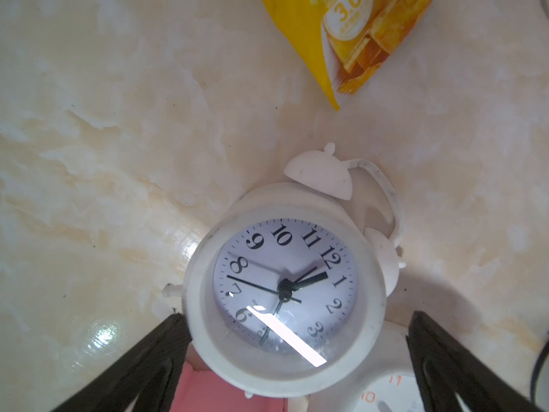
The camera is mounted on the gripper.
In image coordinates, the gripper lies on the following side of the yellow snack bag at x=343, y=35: left.
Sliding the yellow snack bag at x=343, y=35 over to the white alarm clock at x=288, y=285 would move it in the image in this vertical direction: down.
